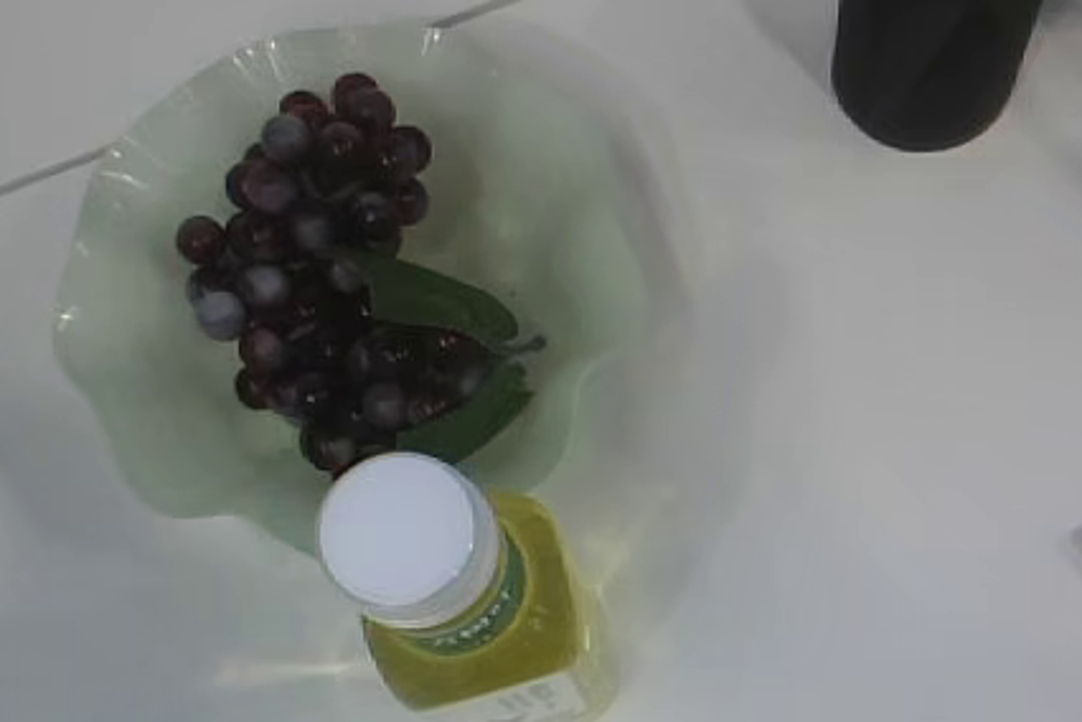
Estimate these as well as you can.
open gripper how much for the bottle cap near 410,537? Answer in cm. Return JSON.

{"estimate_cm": 4.4}

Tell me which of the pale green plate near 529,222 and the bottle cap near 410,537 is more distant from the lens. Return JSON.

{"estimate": "pale green plate"}

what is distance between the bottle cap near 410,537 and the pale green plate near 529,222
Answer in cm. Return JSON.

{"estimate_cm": 26.2}

